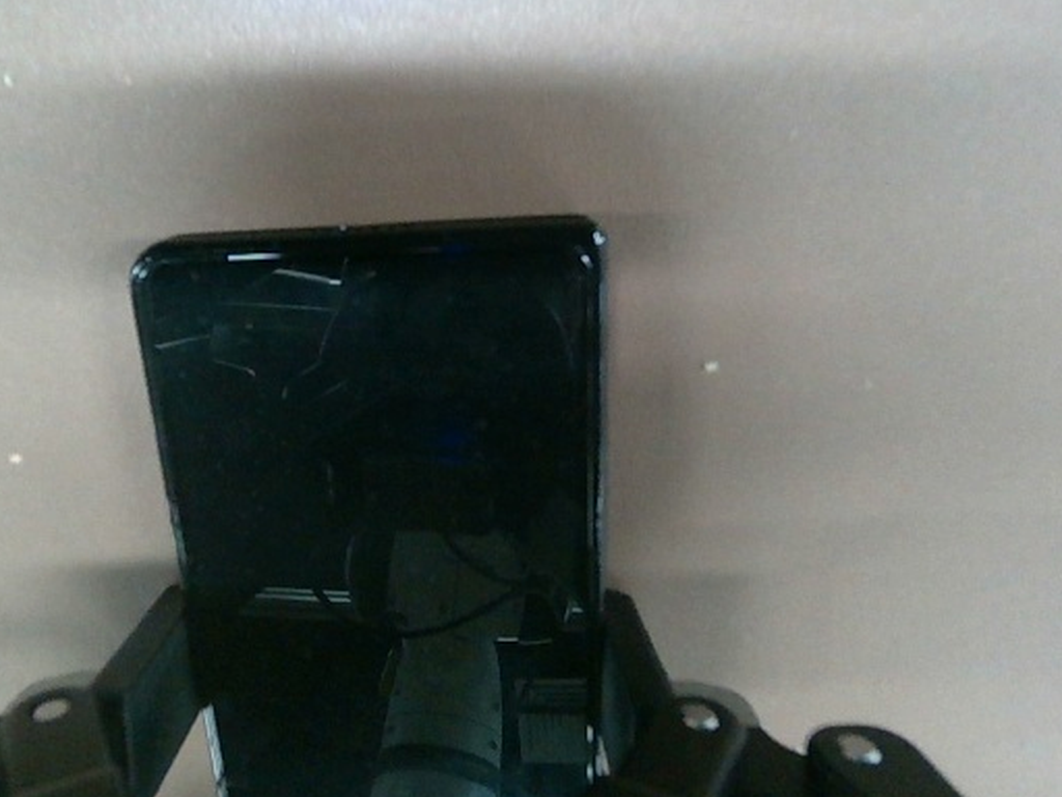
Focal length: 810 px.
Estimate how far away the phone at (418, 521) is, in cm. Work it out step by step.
True span ≈ 7.0 cm
Endpoints: (173, 521), (602, 521)
Span in pixels = 602 − 173 = 429 px
Depth = focal length × true span / span in pixels = 810 × 7.0 / 429 = 13.2 cm
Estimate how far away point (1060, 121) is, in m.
0.122
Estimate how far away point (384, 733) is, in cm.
13.8
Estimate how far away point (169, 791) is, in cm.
16.4
